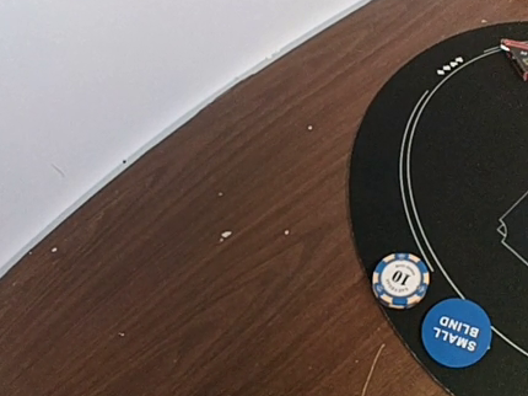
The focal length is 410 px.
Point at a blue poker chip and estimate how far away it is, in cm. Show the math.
Pixel: (400, 278)
Opposite edges: (372, 281), (429, 281)
Apparent size = 429 - 372 = 57 px
Actual size ≈ 4.0 cm
Distance from the camera = focal length · actual size / apparent size = 410 · 4.0 / 57 = 28.8 cm
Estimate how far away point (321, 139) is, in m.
0.394
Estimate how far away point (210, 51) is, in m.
0.468
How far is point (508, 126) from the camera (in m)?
0.337
